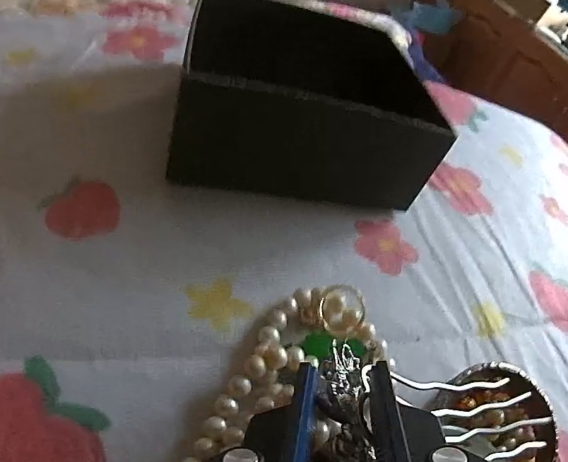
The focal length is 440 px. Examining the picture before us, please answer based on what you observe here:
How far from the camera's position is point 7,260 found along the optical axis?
144 millimetres

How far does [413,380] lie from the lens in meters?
0.161

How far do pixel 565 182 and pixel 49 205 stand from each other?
1.352 feet

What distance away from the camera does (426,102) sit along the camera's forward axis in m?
0.214

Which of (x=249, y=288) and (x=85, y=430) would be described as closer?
(x=85, y=430)

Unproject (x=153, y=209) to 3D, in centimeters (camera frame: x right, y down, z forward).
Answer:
(-5.6, -1.0, 18.2)

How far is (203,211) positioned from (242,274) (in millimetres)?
36

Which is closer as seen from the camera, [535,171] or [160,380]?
[160,380]

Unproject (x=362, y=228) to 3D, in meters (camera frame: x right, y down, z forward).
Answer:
(0.039, -0.002, 0.213)

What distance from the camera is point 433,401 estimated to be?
0.153m

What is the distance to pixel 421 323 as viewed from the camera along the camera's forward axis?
0.182 meters

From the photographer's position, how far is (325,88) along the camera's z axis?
0.922ft

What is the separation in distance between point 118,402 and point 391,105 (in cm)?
21.2

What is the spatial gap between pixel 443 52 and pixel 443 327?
188.6 cm

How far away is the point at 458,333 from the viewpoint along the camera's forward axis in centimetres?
18.4

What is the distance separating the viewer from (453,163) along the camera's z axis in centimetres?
28.9
